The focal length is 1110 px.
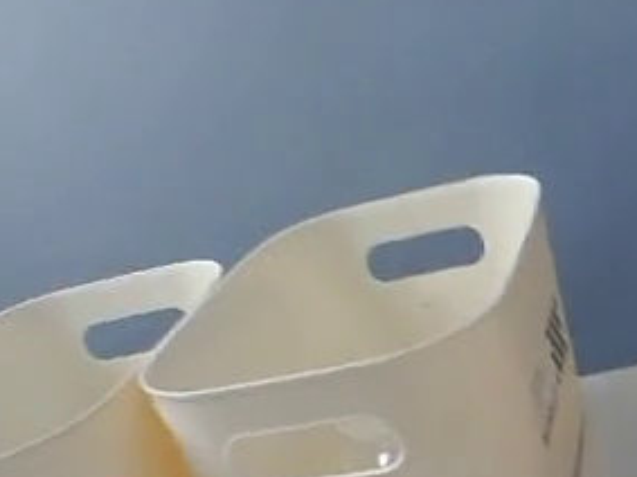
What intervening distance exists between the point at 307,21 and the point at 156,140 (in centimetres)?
18.2

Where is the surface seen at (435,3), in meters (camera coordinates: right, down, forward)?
(0.098, -0.196, 0.929)

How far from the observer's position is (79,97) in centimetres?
103.0

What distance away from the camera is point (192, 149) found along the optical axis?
1.02 meters

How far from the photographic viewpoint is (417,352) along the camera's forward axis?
1.426 ft

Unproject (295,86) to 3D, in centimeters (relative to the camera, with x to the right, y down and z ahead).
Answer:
(-1.9, -13.3, 98.0)

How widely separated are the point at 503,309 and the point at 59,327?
34.7 centimetres

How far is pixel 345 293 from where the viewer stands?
2.243ft

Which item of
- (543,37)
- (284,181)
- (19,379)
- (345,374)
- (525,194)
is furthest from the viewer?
(284,181)

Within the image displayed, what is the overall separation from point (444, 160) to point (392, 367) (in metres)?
0.56

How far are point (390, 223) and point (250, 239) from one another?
387mm

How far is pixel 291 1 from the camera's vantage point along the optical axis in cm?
95.4

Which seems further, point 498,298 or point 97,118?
point 97,118

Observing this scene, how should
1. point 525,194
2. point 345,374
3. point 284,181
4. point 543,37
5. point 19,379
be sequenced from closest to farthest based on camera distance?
point 345,374 < point 525,194 < point 19,379 < point 543,37 < point 284,181

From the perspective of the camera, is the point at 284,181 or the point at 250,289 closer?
the point at 250,289

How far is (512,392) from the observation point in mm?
469

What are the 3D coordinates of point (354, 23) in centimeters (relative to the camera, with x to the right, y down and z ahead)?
(3.1, -18.2, 95.0)

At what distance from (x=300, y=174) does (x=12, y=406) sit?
1.296ft

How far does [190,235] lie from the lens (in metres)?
1.05

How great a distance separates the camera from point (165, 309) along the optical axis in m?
0.69

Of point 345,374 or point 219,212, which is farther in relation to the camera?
point 219,212

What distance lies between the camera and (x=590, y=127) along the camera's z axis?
3.071 ft

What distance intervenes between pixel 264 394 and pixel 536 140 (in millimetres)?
559
